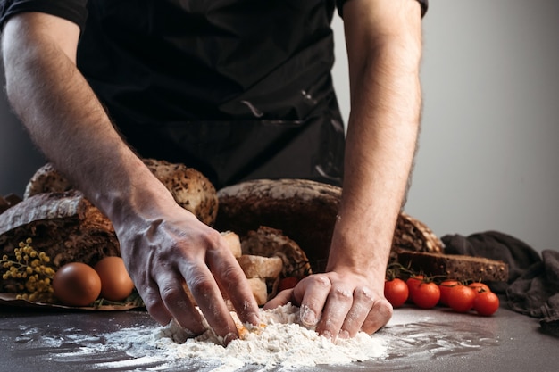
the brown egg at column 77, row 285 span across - 0.05 metres
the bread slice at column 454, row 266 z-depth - 1.34 metres
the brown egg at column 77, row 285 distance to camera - 1.16 metres
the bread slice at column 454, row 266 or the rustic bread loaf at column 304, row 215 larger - the rustic bread loaf
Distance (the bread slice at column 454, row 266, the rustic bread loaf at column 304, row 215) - 0.20 metres
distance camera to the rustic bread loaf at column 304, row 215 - 1.38 metres
